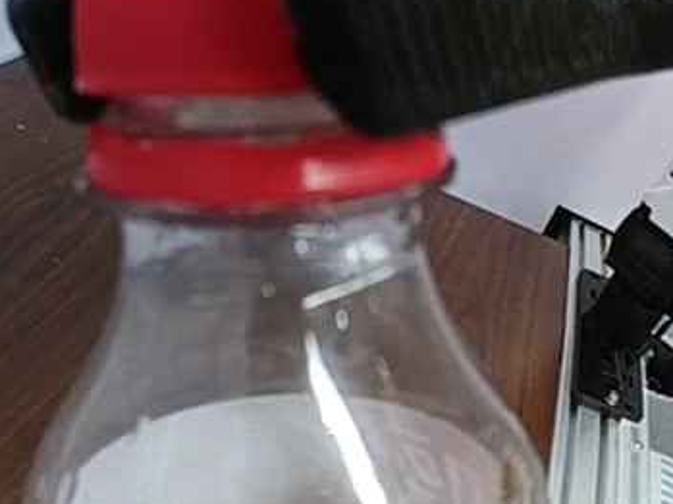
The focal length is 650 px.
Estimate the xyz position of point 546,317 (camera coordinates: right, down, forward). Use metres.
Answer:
(0.201, 0.064, 0.597)

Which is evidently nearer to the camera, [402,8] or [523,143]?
[402,8]

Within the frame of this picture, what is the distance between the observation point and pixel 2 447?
1.121 ft

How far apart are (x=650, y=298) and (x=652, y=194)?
0.091 m

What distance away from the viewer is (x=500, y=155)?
2.463 ft

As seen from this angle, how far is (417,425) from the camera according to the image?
0.063m

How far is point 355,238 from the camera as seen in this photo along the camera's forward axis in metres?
0.060

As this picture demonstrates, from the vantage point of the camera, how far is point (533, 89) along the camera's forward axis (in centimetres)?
5.1

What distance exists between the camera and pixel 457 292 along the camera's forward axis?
592mm

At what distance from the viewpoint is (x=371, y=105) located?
1.65 inches

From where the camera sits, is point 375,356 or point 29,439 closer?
point 375,356

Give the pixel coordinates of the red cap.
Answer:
[180, 6]

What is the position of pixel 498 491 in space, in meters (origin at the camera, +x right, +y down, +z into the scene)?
(0.018, 0.026, 0.066)

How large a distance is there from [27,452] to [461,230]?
0.479 metres

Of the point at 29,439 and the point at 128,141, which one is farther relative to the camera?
the point at 29,439

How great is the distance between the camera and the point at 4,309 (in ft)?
1.385

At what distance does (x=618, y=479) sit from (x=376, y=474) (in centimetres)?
47.4

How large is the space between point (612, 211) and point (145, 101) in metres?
0.773
